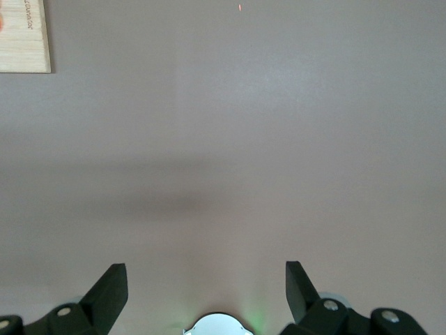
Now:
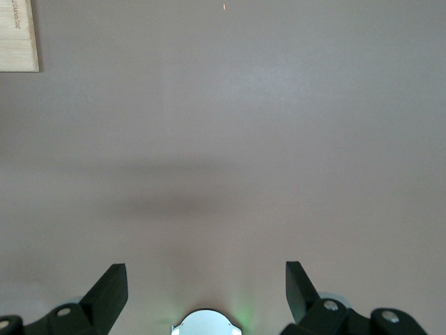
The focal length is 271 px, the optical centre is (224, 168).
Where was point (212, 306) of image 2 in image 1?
[224, 310]
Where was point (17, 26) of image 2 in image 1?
[30, 27]
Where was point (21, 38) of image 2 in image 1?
[34, 39]
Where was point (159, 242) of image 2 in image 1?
[171, 245]
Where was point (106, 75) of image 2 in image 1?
[119, 76]
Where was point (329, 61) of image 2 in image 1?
[345, 63]
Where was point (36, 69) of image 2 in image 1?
[48, 70]
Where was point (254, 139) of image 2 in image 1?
[269, 142]
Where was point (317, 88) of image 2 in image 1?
[333, 90]
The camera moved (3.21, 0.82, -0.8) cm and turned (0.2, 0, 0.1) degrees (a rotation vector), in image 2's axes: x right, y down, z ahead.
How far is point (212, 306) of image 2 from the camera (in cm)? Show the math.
Match in image 1: (224, 310)
Lens distortion: small
Without the rotation = (224, 310) rotated by (-0.2, 0, -0.1) degrees = (224, 311)
Shift in x = 224 - 212 = 12 px
Pixels from centre = 224 - 224 = 0 px
Depth = (focal length * move right - pixels from centre * move ahead) / shift = (271 * 3.21 - 0 * (-0.8)) / 12 = (869.91 - 0) / 12 = 869.91 / 12 = 72.5 cm
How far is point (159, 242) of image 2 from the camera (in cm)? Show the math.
Match in image 1: (171, 245)
Lens distortion: small
Without the rotation = (171, 245) rotated by (-0.2, 0, -0.1) degrees = (171, 246)
Shift in x = 171 - 159 = 12 px
Pixels from centre = 171 - 224 = -53 px
Depth = (focal length * move right - pixels from centre * move ahead) / shift = (271 * 3.21 - (-53) * (-0.8)) / 12 = (869.91 - 42.4) / 12 = 827.51 / 12 = 69.0 cm
